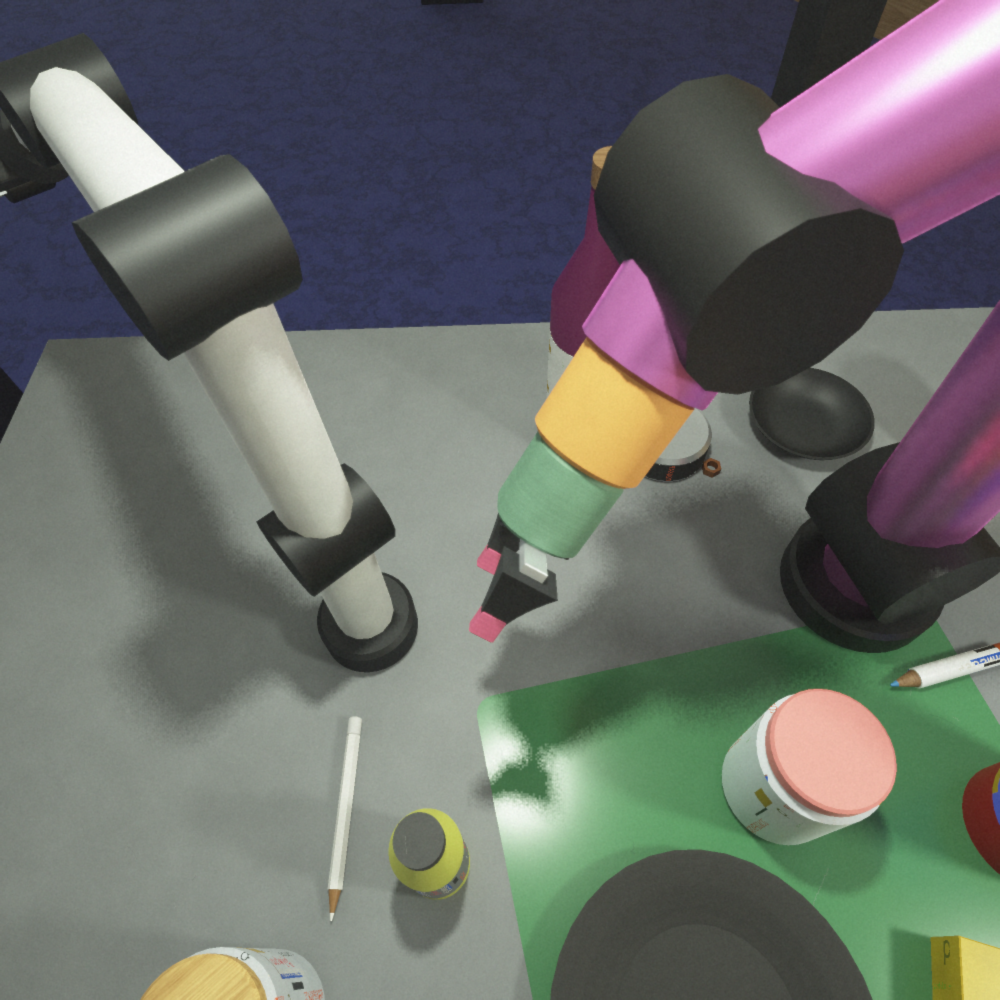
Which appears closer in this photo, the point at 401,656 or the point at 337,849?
the point at 337,849

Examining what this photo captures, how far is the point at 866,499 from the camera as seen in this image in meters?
0.519

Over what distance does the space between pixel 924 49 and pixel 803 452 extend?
0.486 m

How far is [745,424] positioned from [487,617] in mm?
461

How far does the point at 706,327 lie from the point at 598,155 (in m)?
0.243

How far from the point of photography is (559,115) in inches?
98.05

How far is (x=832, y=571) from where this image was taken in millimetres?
579

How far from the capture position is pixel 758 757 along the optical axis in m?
0.448

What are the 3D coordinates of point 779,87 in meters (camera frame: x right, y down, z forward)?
(0.558, -0.824, 1.395)

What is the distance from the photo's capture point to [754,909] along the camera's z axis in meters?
0.477

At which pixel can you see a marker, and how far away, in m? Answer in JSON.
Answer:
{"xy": [950, 667], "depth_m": 0.561}

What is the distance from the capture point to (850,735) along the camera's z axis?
1.427 feet

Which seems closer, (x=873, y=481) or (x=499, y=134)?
(x=873, y=481)

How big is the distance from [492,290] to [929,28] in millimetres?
1805

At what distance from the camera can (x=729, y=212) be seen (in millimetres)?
271

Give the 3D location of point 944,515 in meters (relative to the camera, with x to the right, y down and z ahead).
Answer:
(0.290, 0.010, 0.455)

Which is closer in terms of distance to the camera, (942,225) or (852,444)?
(852,444)

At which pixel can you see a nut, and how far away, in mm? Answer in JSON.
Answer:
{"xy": [713, 464], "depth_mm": 691}

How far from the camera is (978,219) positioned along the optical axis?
2.117 metres
